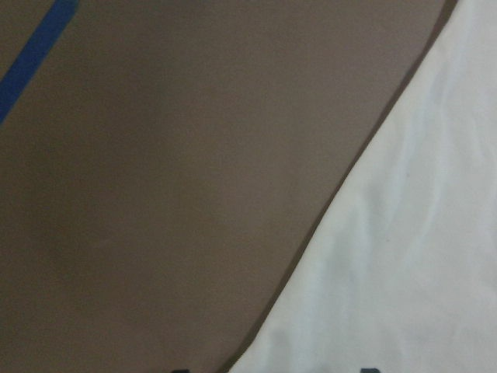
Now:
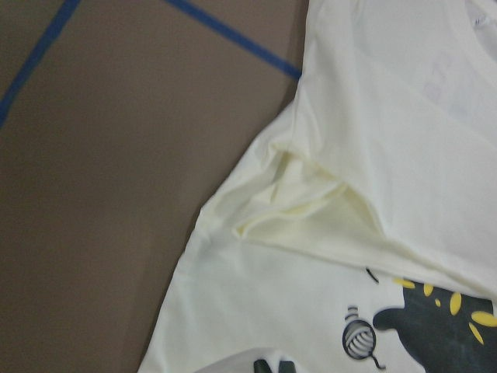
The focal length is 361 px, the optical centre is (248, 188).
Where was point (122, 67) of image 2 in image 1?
out of view
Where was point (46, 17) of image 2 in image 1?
out of view
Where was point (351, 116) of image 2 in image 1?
out of view
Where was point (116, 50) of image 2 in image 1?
out of view
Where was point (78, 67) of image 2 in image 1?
out of view
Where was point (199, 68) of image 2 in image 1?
out of view
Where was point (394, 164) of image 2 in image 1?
out of view
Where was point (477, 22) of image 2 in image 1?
out of view
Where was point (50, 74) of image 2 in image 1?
out of view
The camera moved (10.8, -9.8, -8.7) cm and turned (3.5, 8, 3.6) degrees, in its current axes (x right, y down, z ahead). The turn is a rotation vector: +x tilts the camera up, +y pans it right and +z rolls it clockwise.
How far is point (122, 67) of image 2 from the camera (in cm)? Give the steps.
Match in image 1: out of view, so can't triangulate
Depth ≈ 28.3 cm
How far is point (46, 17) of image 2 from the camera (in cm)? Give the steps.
Match in image 1: out of view, so can't triangulate
Depth ≈ 27.4 cm
